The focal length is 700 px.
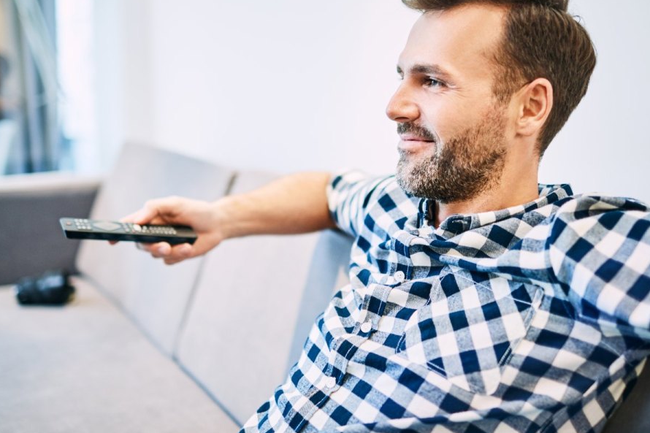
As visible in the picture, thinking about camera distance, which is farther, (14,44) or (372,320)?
(14,44)

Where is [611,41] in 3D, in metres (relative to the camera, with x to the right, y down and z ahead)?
(0.43, -0.26, 1.04)

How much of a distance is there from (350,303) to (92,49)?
88.7 inches

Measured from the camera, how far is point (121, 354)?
1660 mm

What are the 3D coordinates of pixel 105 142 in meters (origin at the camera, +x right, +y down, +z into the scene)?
(-0.93, -0.31, 2.94)

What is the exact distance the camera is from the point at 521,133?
96 cm

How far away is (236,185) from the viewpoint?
1.62 meters

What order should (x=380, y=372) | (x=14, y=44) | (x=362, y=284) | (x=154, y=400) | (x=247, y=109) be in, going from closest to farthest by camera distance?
(x=380, y=372), (x=362, y=284), (x=154, y=400), (x=247, y=109), (x=14, y=44)

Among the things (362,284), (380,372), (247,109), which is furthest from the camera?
(247,109)

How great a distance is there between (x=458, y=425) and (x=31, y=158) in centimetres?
246

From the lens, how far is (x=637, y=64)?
101cm

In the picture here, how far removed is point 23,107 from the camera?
2753mm

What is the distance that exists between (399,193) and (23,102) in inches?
84.3

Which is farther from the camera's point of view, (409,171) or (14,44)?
(14,44)

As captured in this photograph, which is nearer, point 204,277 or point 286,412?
point 286,412

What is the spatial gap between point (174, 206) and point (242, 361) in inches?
14.5

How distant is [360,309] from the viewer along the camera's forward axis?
38.5 inches

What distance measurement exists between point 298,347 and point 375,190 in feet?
1.09

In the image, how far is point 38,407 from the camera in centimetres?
139

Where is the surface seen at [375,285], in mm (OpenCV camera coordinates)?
(69, 95, 975)

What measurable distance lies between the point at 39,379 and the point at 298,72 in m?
0.95

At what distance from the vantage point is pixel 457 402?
813 millimetres

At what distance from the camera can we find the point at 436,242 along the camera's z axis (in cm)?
93
